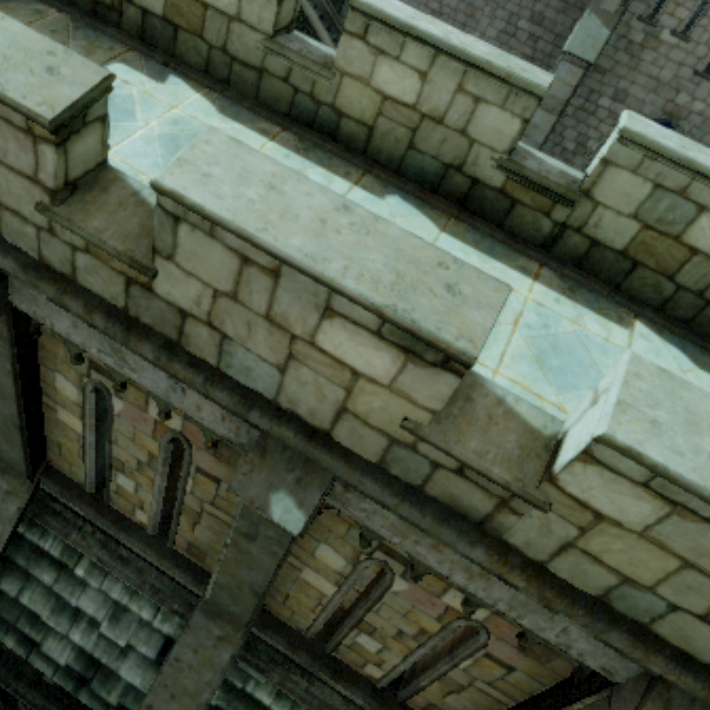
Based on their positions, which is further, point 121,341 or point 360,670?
point 360,670

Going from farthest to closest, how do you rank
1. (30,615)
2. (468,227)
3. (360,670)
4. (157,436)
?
(30,615)
(360,670)
(468,227)
(157,436)

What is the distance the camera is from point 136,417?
665 cm

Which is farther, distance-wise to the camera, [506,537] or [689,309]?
[689,309]

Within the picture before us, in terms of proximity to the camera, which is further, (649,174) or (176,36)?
(176,36)

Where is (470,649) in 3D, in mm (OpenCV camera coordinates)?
(1038, 2686, 6647)

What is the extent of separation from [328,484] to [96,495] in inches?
182

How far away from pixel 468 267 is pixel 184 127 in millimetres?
4106

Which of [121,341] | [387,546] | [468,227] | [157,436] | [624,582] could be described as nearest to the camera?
[624,582]

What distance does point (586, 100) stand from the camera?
66.0ft

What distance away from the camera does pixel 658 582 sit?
14.8 feet

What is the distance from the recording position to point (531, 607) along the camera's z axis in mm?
5297

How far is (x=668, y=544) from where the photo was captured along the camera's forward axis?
4222 mm

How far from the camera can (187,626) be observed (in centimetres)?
831

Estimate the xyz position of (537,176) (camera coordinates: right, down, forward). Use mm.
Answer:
(1796, -1798, 6684)

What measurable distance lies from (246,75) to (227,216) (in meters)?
4.03

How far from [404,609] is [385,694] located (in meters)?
2.07

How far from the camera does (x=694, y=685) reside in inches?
188

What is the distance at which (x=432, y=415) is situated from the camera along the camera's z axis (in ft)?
14.5

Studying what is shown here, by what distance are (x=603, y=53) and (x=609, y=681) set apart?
18.2 metres

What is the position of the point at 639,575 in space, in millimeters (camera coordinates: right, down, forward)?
(1766, 1356, 4528)

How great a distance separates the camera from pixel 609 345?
665 centimetres

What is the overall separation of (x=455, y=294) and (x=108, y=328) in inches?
107
